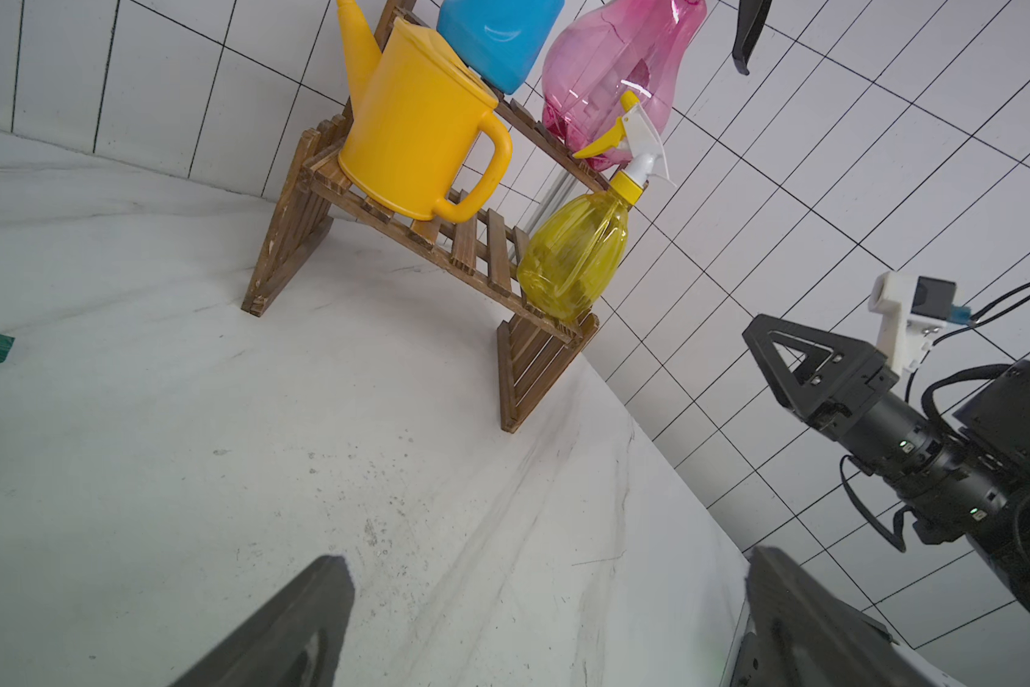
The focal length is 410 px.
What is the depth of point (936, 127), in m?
0.561
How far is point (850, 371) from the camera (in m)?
0.289
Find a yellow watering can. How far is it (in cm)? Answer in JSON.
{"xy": [424, 103], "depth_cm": 31.1}
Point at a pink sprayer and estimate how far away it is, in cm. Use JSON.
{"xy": [619, 50], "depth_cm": 37.8}
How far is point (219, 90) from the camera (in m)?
0.427
